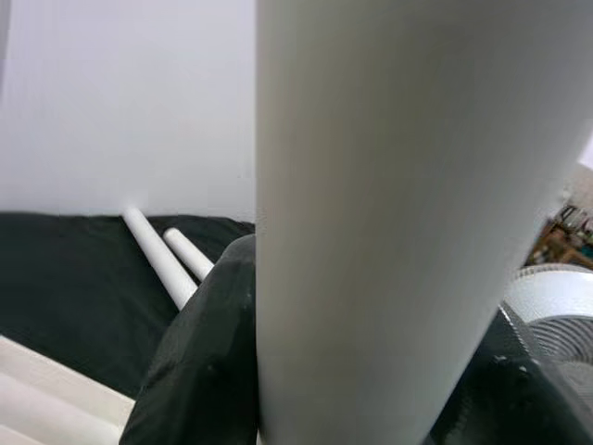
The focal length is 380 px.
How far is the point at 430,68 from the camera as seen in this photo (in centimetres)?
4.2

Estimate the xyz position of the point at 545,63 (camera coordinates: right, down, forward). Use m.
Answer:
(0.027, -0.018, 0.042)

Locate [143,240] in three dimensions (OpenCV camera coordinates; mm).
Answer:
(-239, 27, 568)

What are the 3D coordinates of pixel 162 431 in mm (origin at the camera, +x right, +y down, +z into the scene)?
(-20, 31, 55)

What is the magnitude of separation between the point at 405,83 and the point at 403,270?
0.025 m

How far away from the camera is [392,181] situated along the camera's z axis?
1.90 inches

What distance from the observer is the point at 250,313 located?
0.062m

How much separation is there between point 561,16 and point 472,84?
0.010 m

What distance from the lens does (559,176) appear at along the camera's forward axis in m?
0.051

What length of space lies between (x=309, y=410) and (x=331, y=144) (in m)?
0.042

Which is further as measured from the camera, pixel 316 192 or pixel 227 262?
pixel 227 262

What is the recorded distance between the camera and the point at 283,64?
0.158ft

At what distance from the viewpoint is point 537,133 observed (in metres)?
0.046

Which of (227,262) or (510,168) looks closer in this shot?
(510,168)

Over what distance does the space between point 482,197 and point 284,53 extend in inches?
1.25

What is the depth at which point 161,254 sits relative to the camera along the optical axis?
555 millimetres

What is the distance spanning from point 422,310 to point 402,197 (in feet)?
0.063

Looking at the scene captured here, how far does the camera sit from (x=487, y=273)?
0.187 ft

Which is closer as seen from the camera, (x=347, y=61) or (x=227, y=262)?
(x=347, y=61)

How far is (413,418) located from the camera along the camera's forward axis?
0.062 meters
